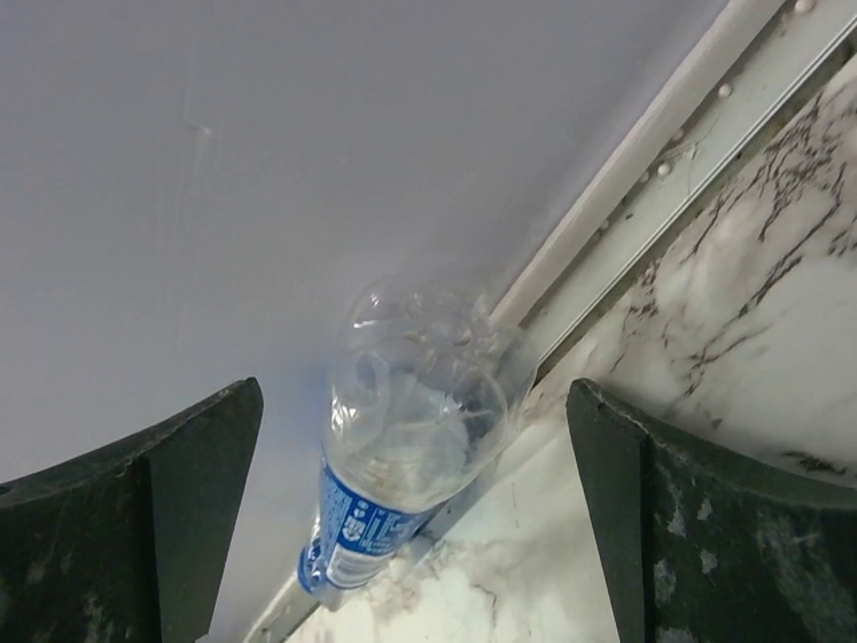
Find the left/right offset of the bottle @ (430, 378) relative to the tips of the gripper.
Answer:
right by 0.2 inches
Find the left/right offset of the blue label relative to the tips of the gripper.
Answer:
left by 0.8 inches
